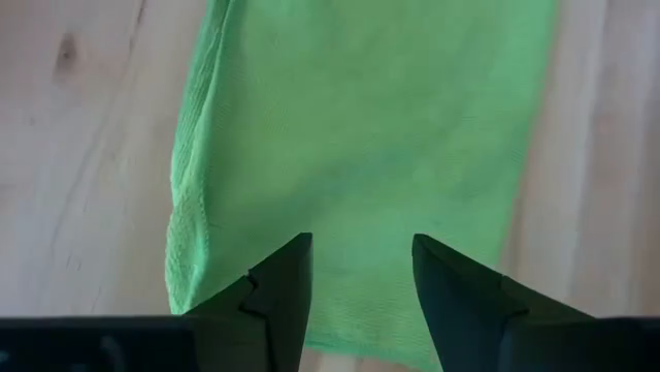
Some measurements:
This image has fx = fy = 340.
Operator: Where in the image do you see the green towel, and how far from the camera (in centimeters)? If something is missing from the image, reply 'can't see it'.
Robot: x=361, y=155, 19 cm
